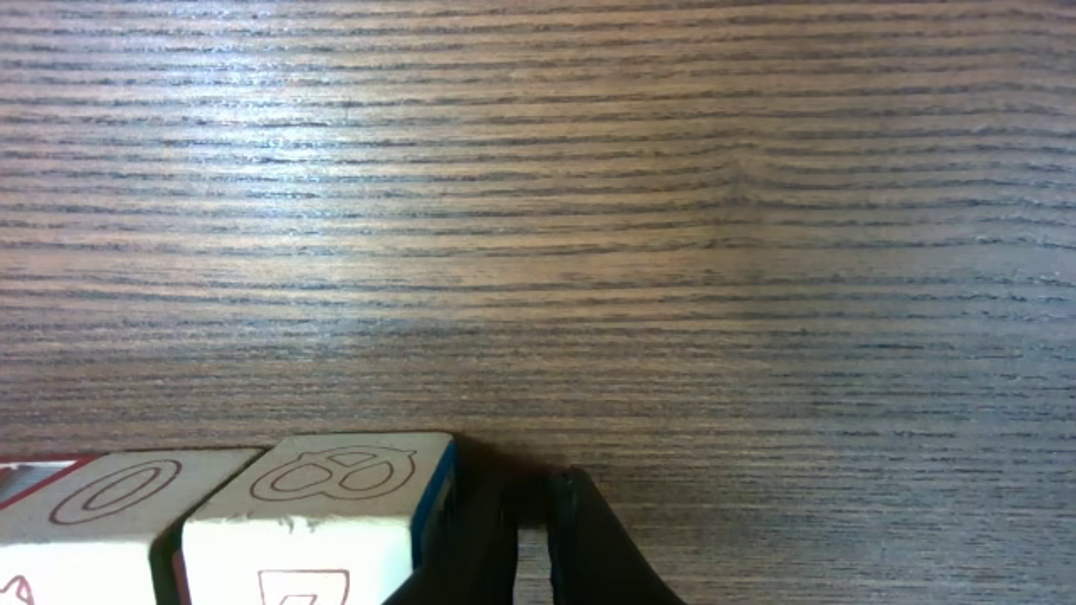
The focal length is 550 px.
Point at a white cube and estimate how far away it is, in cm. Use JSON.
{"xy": [311, 531], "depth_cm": 6.7}
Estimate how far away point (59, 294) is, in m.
0.096
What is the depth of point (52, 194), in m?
0.092
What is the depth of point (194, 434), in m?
0.099
